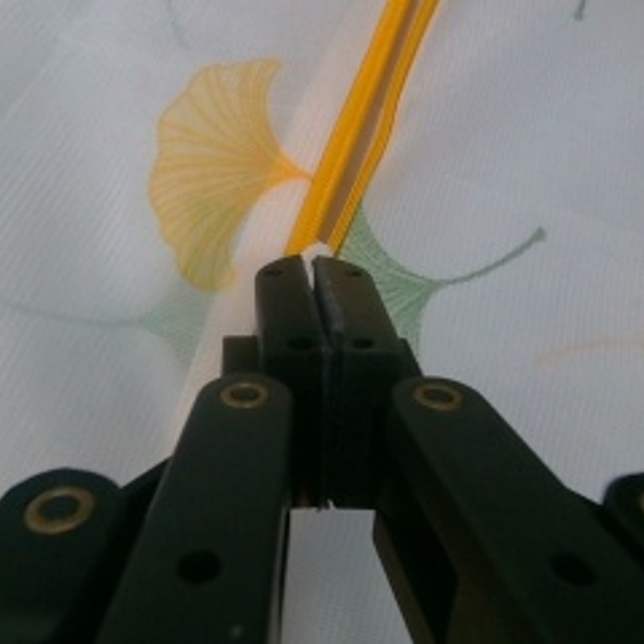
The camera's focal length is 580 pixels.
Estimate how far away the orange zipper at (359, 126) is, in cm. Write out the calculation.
Real size: about 1.3 cm
Edge pixels: (340, 118), (387, 138)
Size in the image = sqrt((387 - 340)^2 + (138 - 118)^2) = 51 px
Distance = focal length * real size / size in the image = 580 * 1.3 / 51 = 14.8 cm
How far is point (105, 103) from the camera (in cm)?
13.6
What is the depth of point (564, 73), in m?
0.155
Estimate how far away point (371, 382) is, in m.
0.081
